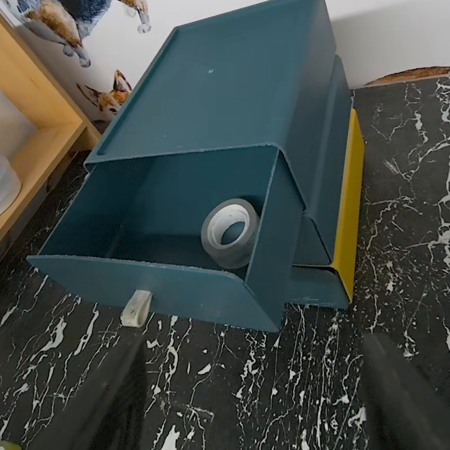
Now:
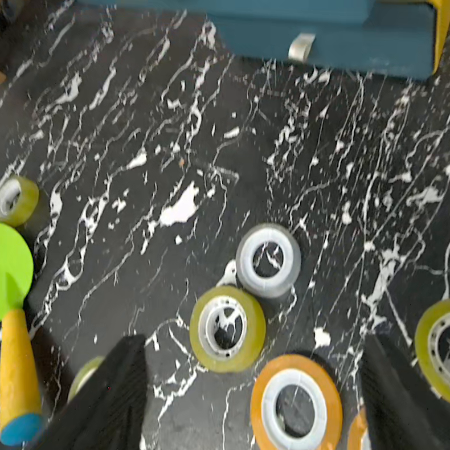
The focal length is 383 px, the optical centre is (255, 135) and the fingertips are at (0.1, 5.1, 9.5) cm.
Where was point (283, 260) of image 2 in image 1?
out of view
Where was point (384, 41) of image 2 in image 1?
[309, 287]
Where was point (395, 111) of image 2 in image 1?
[329, 337]
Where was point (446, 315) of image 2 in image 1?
out of view
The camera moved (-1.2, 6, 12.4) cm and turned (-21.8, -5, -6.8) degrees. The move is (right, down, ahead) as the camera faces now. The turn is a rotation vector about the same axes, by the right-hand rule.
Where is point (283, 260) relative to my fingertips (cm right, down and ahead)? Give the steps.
In image 1: out of view, so can't triangulate
Depth ≈ 27.2 cm
Right of the camera ≈ 2.0 cm
Down from the camera ≈ 8.3 cm
Offset = (right, down, depth) − fingertips = (2.0, 8.3, 27.2) − (0.1, 5.1, 9.5) = (1.9, 3.2, 17.7) cm
If I closed now, would that point be between the fingertips? no
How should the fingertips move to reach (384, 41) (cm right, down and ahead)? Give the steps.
In image 1: (309, 287)
Lens distortion: small, but non-square pixels can throw off triangulation
Depth ≈ 26.9 cm
Right of the camera ≈ 9.1 cm
Down from the camera ≈ -6.2 cm
Offset = (right, down, depth) − fingertips = (9.1, -6.2, 26.9) − (0.1, 5.1, 9.5) = (9.0, -11.3, 17.4) cm
If I closed now, would that point be between the fingertips? no
